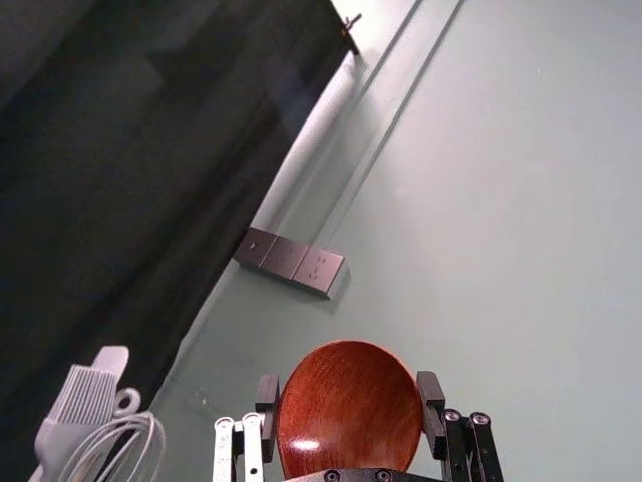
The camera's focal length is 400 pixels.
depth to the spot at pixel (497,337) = 67.3 cm
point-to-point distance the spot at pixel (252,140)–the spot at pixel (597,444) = 84.3 cm
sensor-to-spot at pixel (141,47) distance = 70.6 cm
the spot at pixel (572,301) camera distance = 66.4 cm
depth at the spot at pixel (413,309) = 74.3 cm
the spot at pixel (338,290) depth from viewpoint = 81.2 cm
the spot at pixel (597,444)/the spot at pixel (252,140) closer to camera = the spot at pixel (597,444)
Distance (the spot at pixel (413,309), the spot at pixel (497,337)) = 14.9 cm
